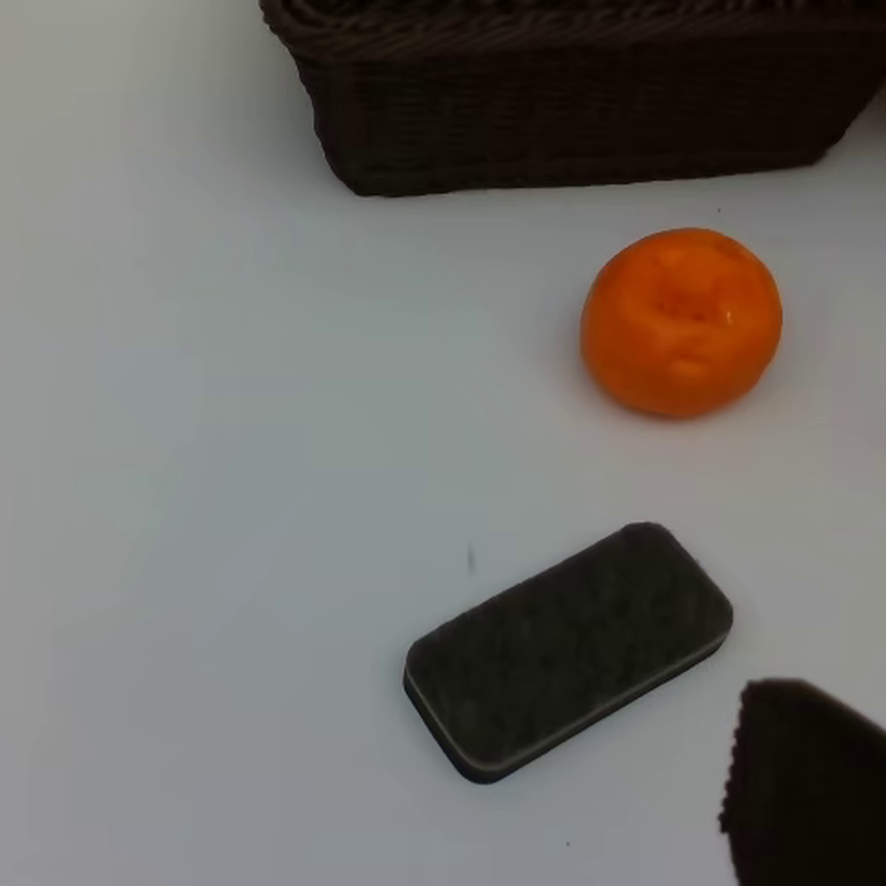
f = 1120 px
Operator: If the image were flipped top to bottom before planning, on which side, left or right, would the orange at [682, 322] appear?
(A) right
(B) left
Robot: (A)
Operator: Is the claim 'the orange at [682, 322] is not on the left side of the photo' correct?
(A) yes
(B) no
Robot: (A)
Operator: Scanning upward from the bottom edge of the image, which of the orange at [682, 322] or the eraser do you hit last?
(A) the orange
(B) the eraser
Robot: (A)
